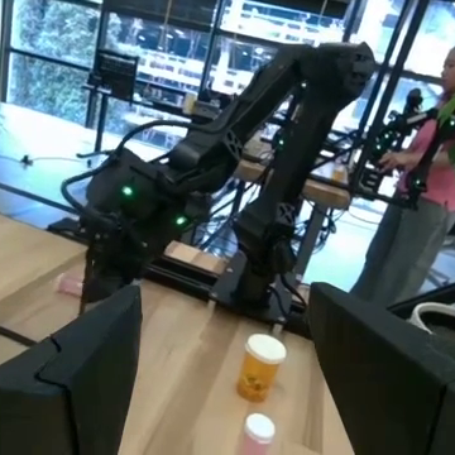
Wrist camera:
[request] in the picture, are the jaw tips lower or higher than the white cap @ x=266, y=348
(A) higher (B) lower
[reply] (A)
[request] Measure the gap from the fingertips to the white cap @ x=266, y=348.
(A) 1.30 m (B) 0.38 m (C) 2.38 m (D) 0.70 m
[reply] (B)
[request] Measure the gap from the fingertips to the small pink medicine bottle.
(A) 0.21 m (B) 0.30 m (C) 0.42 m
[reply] (B)
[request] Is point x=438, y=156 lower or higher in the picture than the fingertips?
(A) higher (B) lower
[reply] (A)
